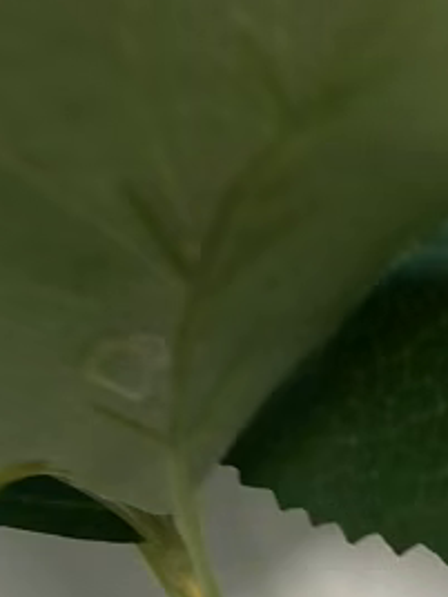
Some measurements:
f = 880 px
What's the depth of pixel [199, 408] in this frame, in mm? Digits only.
Answer:
107
does pixel [299, 462] sit closer to the lens than pixel [366, 553] does
(Y/N)
Answer:
Y
Camera-to-pixel [117, 390] range, in mm? Digits only.
Answer:
98
